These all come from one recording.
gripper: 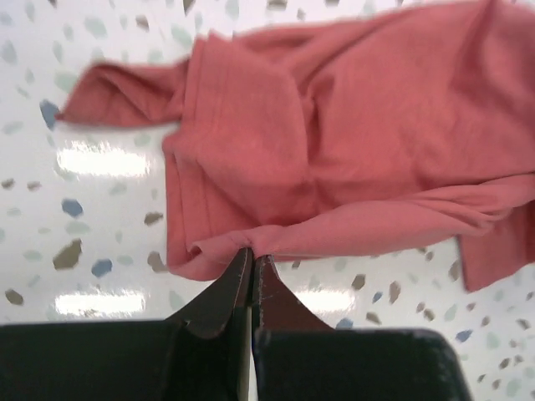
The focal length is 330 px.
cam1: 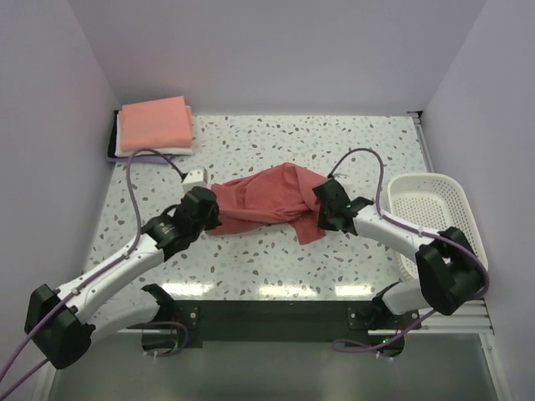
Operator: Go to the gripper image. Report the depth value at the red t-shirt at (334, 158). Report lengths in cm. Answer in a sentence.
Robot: That's 27.9 centimeters.
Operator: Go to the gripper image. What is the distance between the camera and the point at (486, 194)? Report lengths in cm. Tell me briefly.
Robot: Maybe 26.2 centimeters.
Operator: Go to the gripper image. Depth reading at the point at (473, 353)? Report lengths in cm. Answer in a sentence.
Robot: Its depth is about 33.0 centimeters.
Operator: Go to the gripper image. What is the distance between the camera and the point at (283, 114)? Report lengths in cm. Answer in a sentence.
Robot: It's roughly 24.9 centimeters from the lens.
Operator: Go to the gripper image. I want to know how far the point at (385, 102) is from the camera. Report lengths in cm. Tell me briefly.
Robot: 28.7 centimeters or so.
